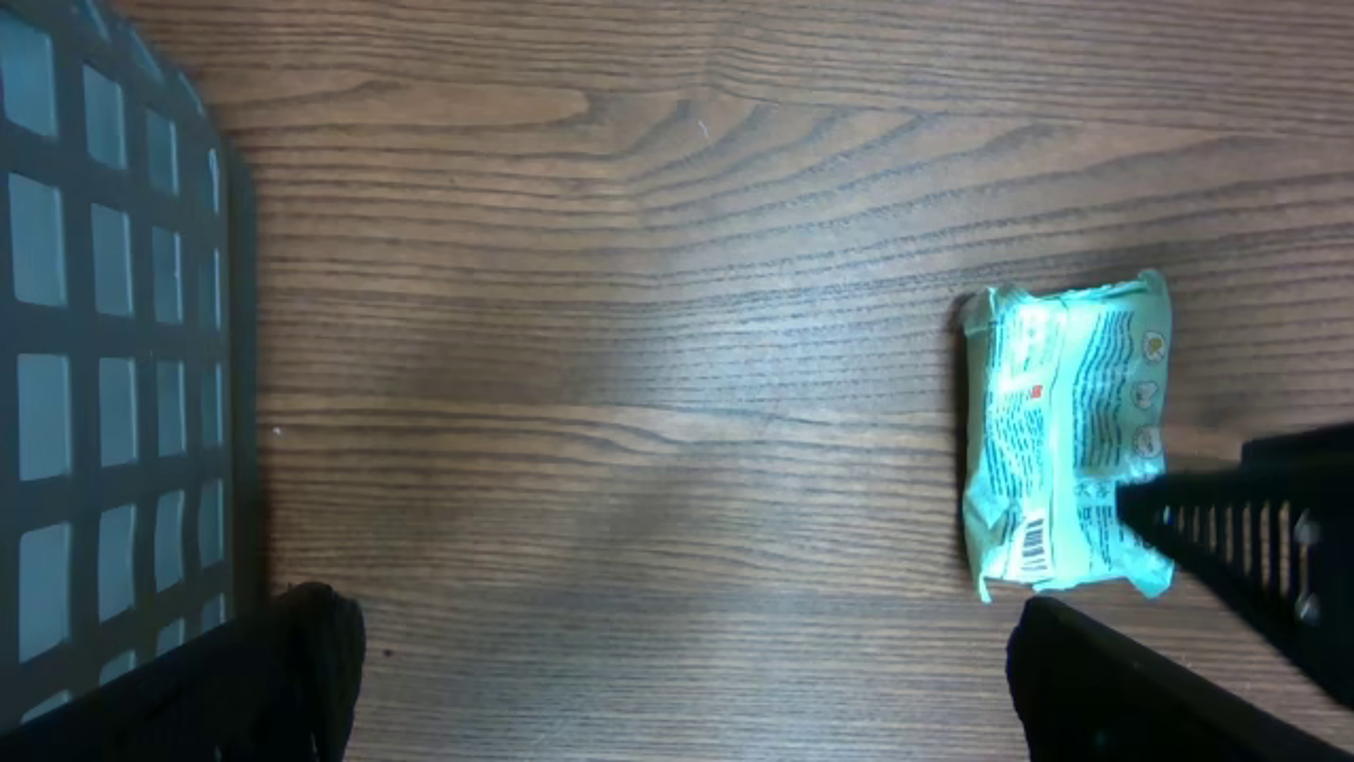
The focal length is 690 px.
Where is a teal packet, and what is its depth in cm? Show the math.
Position in the image: (1069, 350)
Endpoints: (1066, 293), (1069, 588)
Apparent size = √((1069 - 1066)² + (588 - 293)²) = 295 px
Actual size ≈ 11.0 cm
Distance from the camera = focal length × actual size / apparent size = 690 × 11.0 / 295 = 25.7 cm
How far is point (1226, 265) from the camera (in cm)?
27.9
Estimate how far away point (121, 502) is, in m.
0.164
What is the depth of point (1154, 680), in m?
0.070
